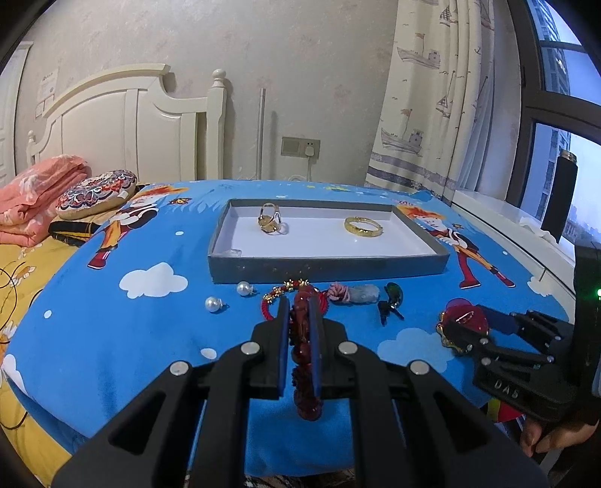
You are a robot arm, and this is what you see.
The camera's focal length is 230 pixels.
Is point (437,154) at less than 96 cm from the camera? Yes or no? Yes.
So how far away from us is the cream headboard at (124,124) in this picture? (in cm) 75.2 cm.
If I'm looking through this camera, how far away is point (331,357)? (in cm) 7.1 cm.
